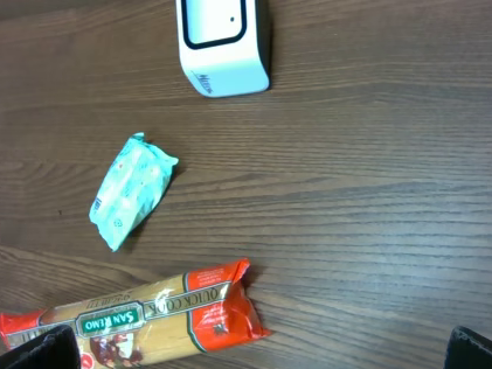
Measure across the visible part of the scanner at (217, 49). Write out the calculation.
Real size ≈ 9.7 cm
Endpoints: (179, 49), (270, 49)
Size in the image = 270 - 179 = 91 px
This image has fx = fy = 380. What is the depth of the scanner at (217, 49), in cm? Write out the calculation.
Distance = focal length × real size / size in the image = 380 × 9.7 / 91 = 40.5 cm
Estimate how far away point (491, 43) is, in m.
0.350
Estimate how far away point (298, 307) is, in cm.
35.9
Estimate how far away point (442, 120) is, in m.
0.351
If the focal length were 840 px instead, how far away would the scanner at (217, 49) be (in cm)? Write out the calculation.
Distance = focal length × real size / size in the image = 840 × 9.7 / 91 = 89.5 cm
